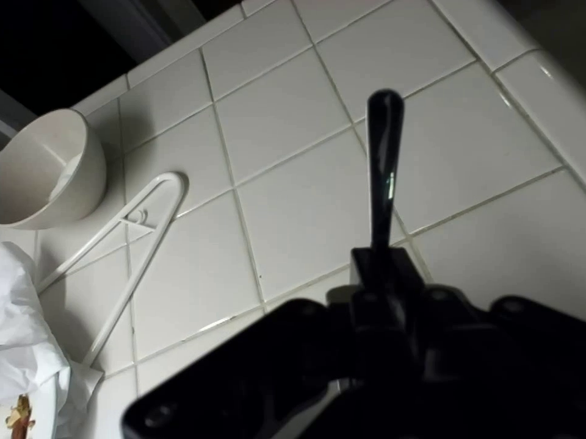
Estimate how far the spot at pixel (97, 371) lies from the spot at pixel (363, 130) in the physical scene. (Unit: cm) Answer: 27.9 centimeters
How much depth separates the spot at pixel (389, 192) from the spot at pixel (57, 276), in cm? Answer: 25.2 centimeters
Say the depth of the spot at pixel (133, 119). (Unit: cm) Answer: 48.6 centimeters
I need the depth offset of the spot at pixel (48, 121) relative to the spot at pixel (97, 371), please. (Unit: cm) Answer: 9.5 centimeters
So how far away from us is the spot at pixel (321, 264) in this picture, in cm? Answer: 31.3 centimeters
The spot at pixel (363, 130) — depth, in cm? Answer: 35.1 centimeters
